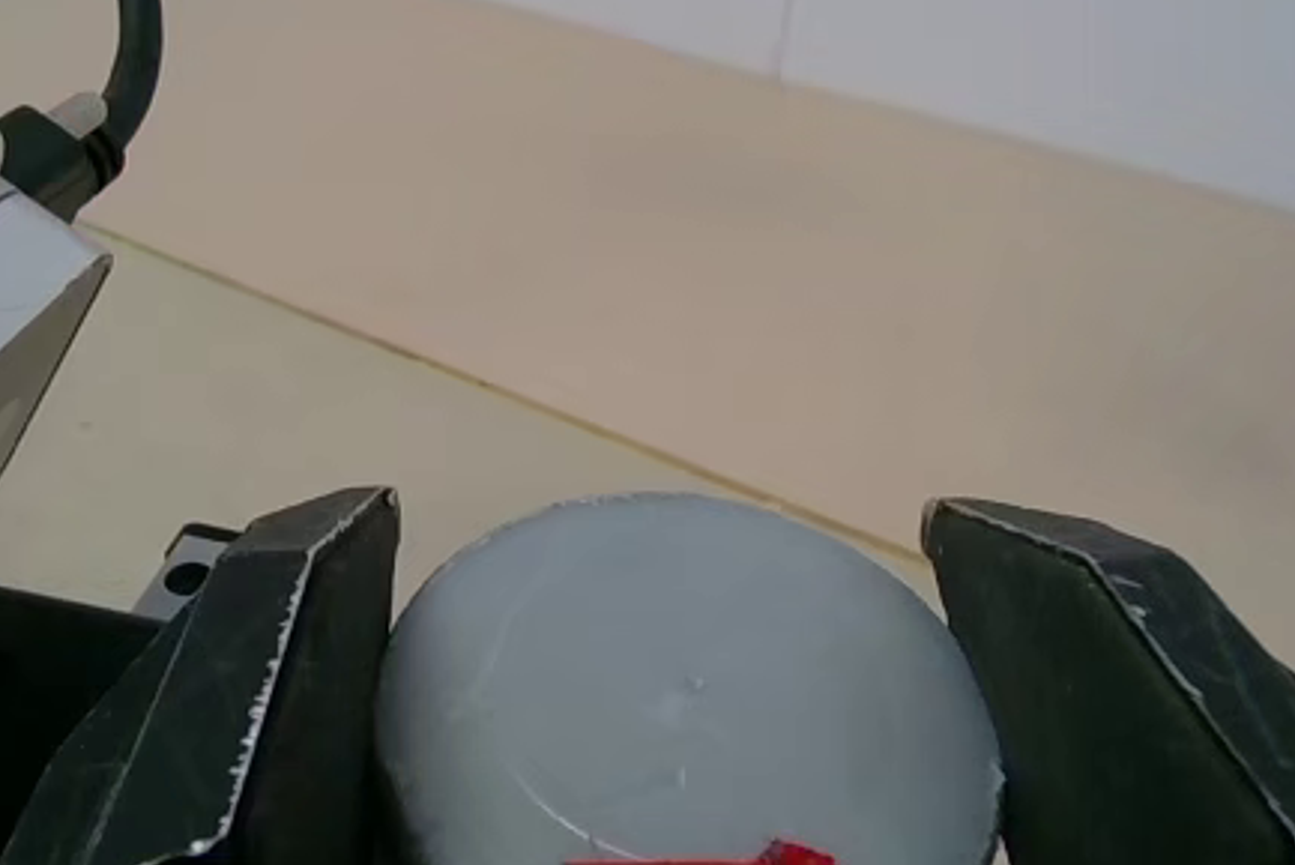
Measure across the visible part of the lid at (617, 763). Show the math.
Actual span ~ 4.3 cm
Edge pixels: (377, 705), (993, 854)
Span in pixels = sqrt((993 - 377)**2 + (854 - 705)**2) = 634 px
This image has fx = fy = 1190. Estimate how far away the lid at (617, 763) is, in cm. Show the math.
Distance from the camera = focal length * actual span / span in pixels = 1190 * 4.3 / 634 = 8.1 cm
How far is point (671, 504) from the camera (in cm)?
10.2
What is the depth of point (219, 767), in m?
0.061
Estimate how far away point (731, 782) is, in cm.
7.8
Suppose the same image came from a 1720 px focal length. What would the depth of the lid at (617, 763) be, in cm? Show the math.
Distance from the camera = focal length * actual span / span in pixels = 1720 * 4.3 / 634 = 11.7 cm
